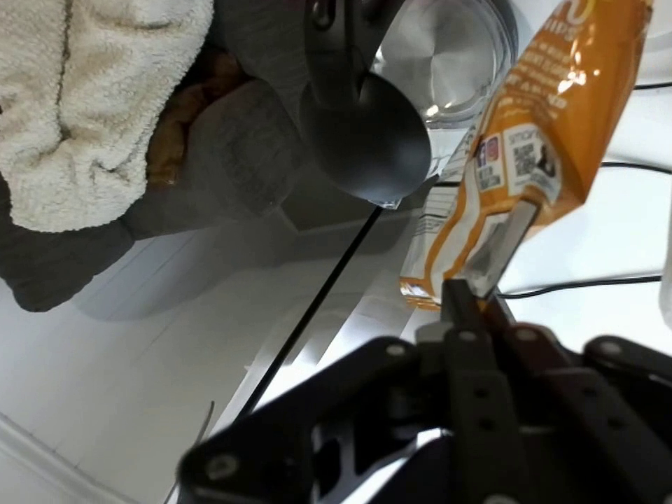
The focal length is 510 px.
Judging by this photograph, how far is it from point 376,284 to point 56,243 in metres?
0.79

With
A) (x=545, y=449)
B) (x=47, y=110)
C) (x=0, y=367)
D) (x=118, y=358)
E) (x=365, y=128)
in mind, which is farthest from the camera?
(x=118, y=358)

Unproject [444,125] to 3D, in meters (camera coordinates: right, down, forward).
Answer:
(0.105, -0.122, 0.488)

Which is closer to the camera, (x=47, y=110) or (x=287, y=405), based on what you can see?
(x=287, y=405)

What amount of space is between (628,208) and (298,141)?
751 millimetres

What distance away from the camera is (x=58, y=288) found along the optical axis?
1.39 m

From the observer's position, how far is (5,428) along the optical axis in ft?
4.94

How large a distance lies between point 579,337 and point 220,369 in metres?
1.33

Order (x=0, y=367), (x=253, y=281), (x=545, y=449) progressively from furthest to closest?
1. (x=253, y=281)
2. (x=0, y=367)
3. (x=545, y=449)

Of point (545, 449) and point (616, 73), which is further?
point (616, 73)

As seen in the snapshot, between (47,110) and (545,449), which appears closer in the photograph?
(545,449)

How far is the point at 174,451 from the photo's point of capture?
1.64 meters

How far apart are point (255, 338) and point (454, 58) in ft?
5.00

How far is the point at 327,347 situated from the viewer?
1164 millimetres

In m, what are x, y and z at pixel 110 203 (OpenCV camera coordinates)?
(-0.498, -0.108, 1.187)

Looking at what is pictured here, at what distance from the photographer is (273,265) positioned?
2.15 m

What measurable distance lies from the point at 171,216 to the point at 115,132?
0.856 feet

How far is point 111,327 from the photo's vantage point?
1.74m

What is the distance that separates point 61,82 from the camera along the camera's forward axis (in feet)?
3.59

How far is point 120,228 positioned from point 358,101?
120.7 centimetres

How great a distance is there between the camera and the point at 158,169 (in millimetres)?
1132

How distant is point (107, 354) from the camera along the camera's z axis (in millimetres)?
1716

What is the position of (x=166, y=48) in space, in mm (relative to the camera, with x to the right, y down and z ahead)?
(-338, -408, 1062)
